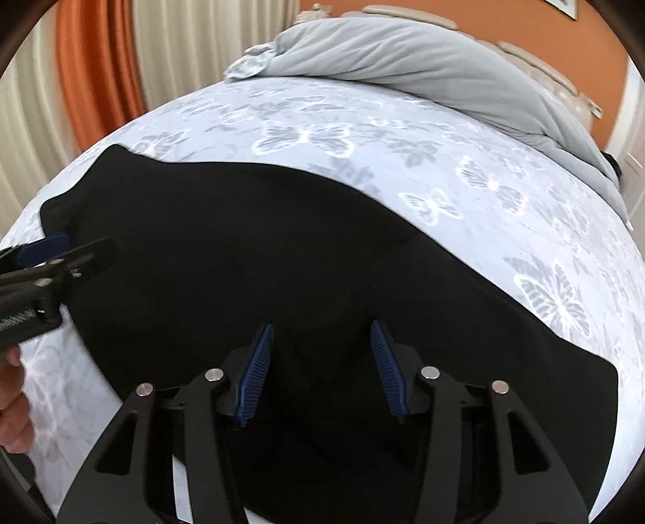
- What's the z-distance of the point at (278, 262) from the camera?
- Roughly 0.151m.
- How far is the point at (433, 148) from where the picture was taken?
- Roughly 0.338m.
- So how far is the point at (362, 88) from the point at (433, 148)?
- Roughly 0.413m.
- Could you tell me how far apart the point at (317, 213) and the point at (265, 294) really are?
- Roughly 0.070m.
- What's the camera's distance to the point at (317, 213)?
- Roughly 0.175m.
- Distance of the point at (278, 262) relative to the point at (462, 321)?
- Roughly 0.118m.
